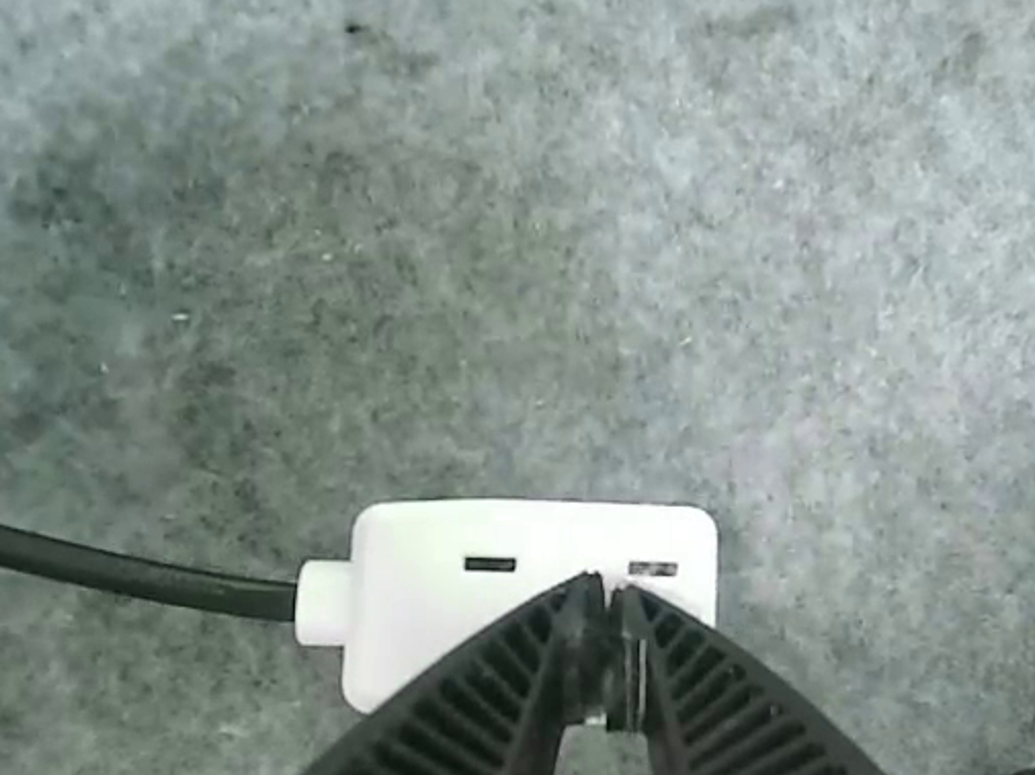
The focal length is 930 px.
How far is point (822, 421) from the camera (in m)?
0.153
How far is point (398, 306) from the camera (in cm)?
14.4
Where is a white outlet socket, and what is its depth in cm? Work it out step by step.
Position in the image: (439, 593)
Endpoints: (295, 627), (713, 523)
Apparent size = sqrt((713 - 295)^2 + (627 - 523)^2) = 431 px
Physical size: about 6.2 cm
Depth = focal length * physical size / apparent size = 930 * 6.2 / 431 = 13.4 cm
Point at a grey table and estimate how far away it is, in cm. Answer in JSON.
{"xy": [308, 214], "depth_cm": 14.4}
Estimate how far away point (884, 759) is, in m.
0.149
